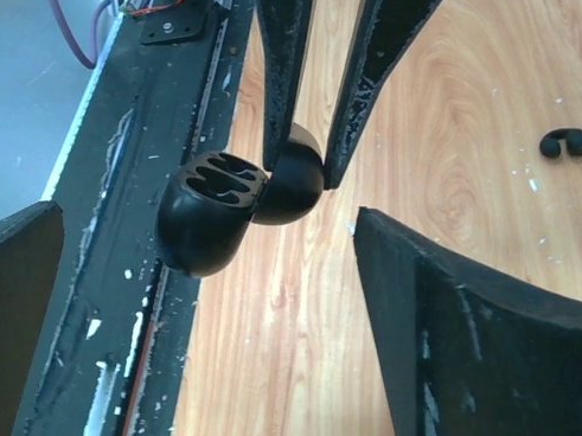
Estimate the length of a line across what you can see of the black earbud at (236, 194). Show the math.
Actual size ≈ 4.9 cm
Endpoints: (159, 245), (315, 143)
Apparent size = sqrt((315 - 159)^2 + (245 - 143)^2) = 186 px
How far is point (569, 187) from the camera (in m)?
0.30
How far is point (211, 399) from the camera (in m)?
0.30
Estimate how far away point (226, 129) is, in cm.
42.9
